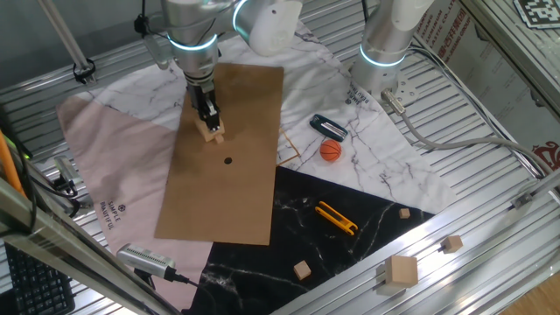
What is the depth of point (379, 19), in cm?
98.0
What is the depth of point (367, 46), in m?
1.062
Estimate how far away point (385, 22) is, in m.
0.967
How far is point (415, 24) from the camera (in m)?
0.978
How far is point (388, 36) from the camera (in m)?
0.992
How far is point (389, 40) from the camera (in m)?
1.003
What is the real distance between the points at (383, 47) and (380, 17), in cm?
8.1
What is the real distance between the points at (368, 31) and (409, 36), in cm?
10.2
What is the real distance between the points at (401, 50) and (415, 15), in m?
0.118
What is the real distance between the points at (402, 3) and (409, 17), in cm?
5.8
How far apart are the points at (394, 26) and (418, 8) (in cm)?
6.8
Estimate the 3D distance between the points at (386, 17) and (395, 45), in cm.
8.6
